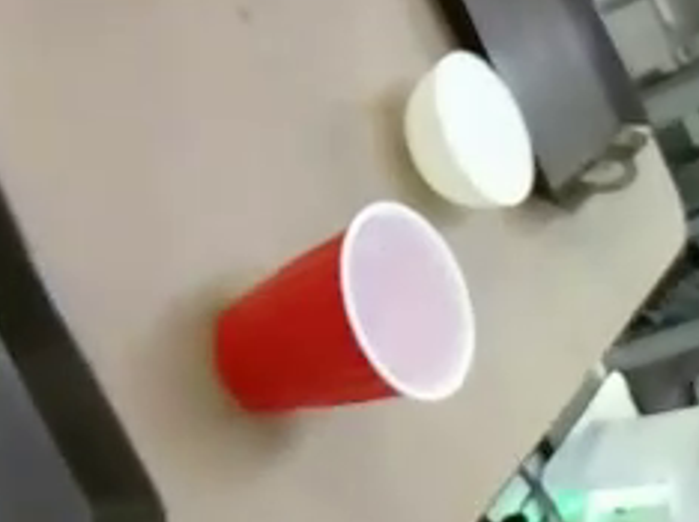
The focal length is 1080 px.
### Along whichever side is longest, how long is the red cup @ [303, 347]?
125 mm.

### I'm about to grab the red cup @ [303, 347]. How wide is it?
79 mm.

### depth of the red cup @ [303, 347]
503 mm.

